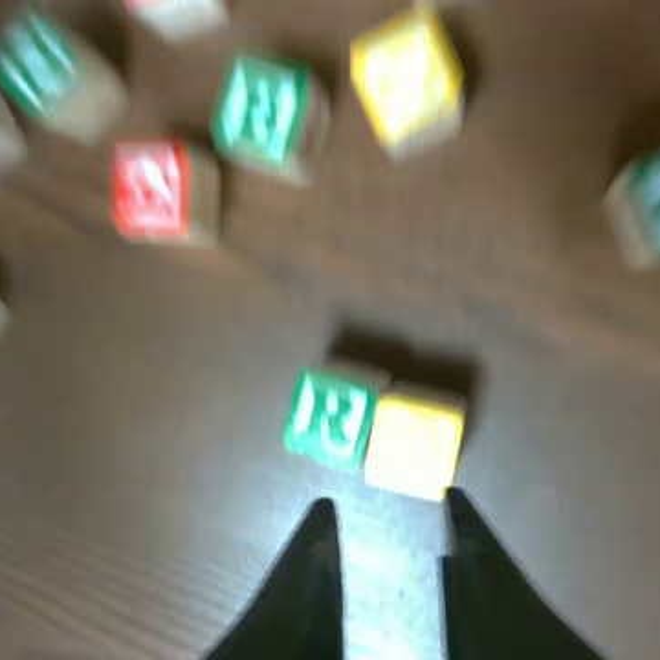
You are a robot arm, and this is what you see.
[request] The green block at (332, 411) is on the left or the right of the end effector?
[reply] Confirmed: left.
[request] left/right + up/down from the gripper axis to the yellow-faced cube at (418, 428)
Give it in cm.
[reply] The alignment correction needed for the yellow-faced cube at (418, 428) in the end effector's frame is 1.5 centimeters to the right and 4.5 centimeters down.
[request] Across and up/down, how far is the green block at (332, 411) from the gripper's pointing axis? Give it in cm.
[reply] To center the green block at (332, 411) on the tool axis, the gripper moves 1.5 centimeters to the left and 4.3 centimeters down.
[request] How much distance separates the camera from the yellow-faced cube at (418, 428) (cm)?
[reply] The yellow-faced cube at (418, 428) sits about 20.3 centimeters away.
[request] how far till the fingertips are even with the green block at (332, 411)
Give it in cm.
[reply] 10.7 centimeters along the approach axis.
